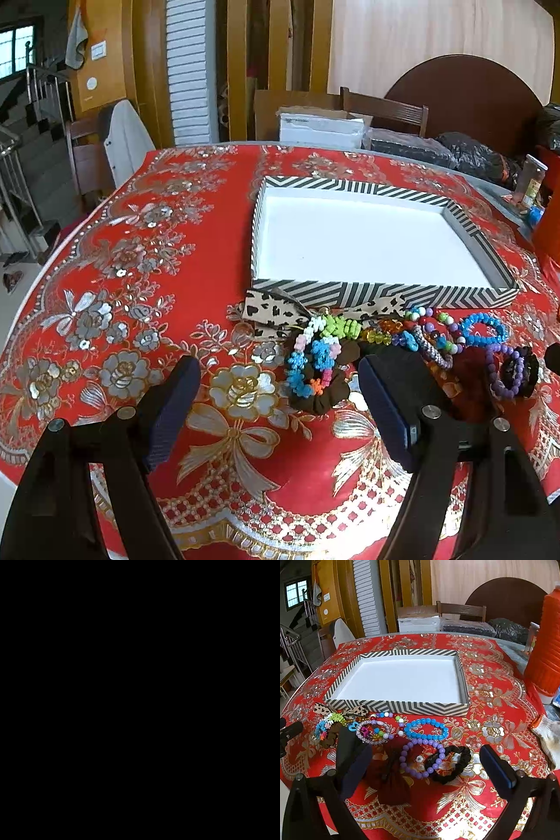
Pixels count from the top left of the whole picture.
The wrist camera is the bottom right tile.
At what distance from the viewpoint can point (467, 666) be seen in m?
0.368

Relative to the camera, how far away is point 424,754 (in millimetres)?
195

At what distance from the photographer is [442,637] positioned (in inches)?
22.15

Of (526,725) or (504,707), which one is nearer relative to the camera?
(526,725)

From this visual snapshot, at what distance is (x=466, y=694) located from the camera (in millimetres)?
241

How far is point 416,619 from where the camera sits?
68.4cm

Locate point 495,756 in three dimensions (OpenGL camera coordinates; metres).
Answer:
(0.057, -0.042, -0.081)

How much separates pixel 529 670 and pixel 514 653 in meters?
0.272

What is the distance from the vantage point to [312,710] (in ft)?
0.959

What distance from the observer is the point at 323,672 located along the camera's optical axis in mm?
455

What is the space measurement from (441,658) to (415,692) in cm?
16.8

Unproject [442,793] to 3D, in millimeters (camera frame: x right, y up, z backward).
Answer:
(30, -130, -149)

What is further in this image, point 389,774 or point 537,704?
point 537,704

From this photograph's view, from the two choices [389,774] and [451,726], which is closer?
[389,774]

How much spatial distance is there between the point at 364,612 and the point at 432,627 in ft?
2.661

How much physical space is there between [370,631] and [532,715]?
1.410 meters

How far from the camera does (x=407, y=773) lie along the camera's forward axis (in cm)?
17.5

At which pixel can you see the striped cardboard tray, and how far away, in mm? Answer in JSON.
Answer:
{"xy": [396, 707], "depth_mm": 243}
